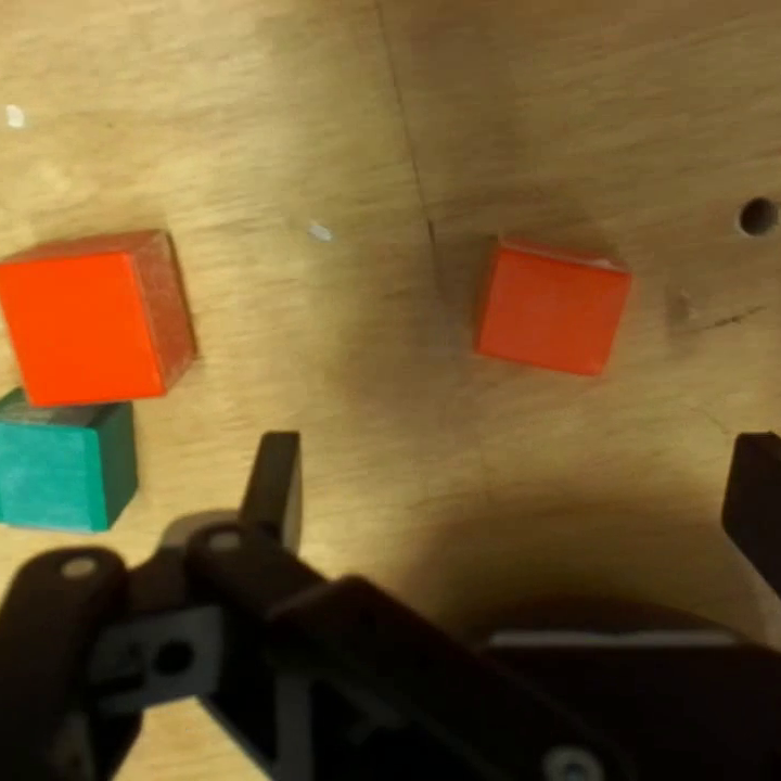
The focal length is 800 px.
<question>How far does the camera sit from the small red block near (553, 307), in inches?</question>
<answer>That's 7.6 inches.</answer>
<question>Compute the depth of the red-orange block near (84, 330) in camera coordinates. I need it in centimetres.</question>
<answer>I'd say 19.4 centimetres.</answer>
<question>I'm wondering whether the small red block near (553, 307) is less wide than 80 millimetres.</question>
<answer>yes</answer>
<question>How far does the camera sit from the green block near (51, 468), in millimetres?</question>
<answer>It's roughly 213 millimetres from the lens.</answer>
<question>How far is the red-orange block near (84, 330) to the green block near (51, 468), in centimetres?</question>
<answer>approx 4.3 centimetres</answer>
